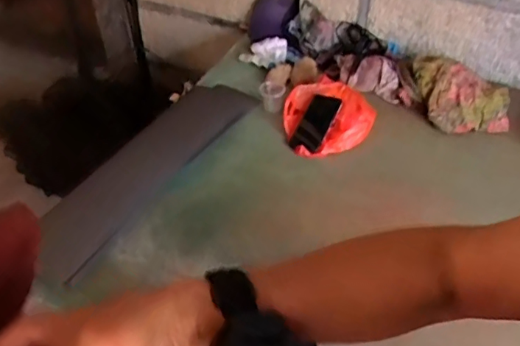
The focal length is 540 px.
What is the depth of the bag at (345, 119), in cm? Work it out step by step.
Endpoints: (282, 117), (376, 117)
True span ≈ 21.5 cm
Apparent span = 376 - 282 = 94 px
Depth = focal length * true span / apparent span = 540 * 21.5 / 94 = 123.5 cm
